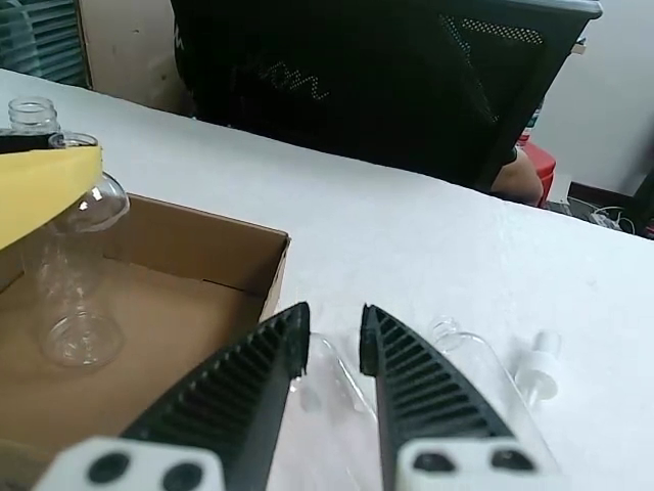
The z-distance from the camera to point (108,56) is 124.2 cm.
The z-distance from the camera to point (138,60) is 136.0 cm.
The z-distance from the camera to point (621,422) is 27.8 cm.
